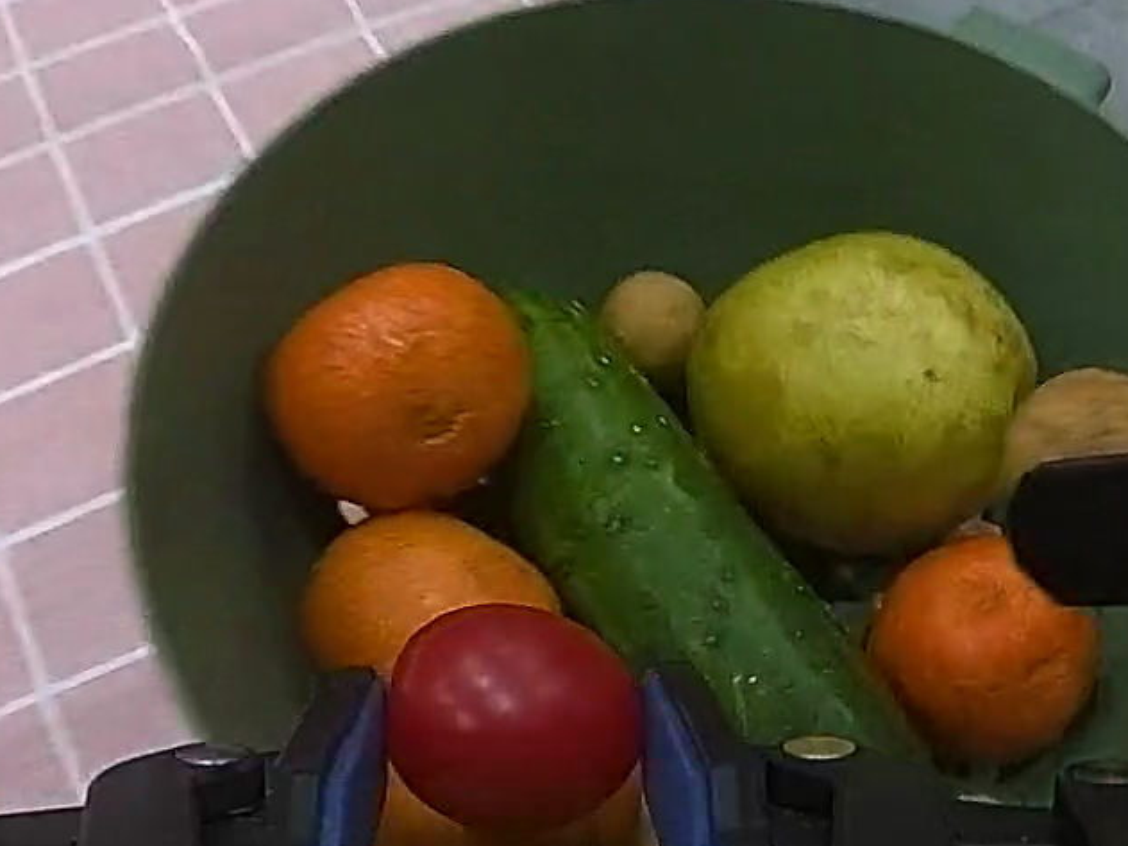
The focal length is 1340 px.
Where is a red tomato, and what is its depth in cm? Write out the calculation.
Pixel: (515, 721)
Endpoints: (513, 605), (513, 829)
Size in pixels = 829 - 605 = 224 px
Actual size: about 2.5 cm
Depth = focal length * actual size / size in pixels = 1340 * 2.5 / 224 = 15.0 cm
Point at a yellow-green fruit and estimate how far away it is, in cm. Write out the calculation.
Pixel: (862, 374)
Endpoints: (803, 541), (905, 237)
Size in pixels = sqrt((905 - 803)^2 + (541 - 237)^2) = 321 px
Actual size: about 6.0 cm
Depth = focal length * actual size / size in pixels = 1340 * 6.0 / 321 = 25.0 cm
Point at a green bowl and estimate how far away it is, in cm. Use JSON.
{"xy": [694, 133], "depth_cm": 27.6}
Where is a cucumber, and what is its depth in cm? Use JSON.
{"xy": [624, 512], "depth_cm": 23.3}
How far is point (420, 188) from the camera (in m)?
0.257
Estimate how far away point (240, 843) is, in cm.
10.2
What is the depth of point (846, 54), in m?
0.262
